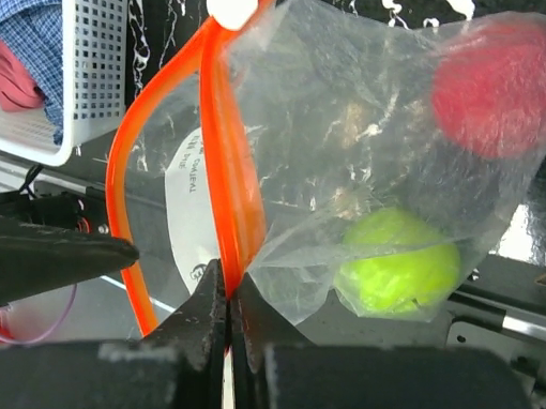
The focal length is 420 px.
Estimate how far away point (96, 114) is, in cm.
45.9
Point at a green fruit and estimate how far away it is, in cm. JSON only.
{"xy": [396, 283], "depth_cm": 30.2}
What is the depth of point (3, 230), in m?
0.137
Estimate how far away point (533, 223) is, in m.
0.288
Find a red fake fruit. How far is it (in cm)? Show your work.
Pixel: (501, 93)
Opposite edges: (501, 23), (501, 157)
Size in the image = 157 - 23 = 134 px
Physical size ~ 8.8 cm
Depth = focal length * physical size / size in the image = 420 * 8.8 / 134 = 27.6 cm
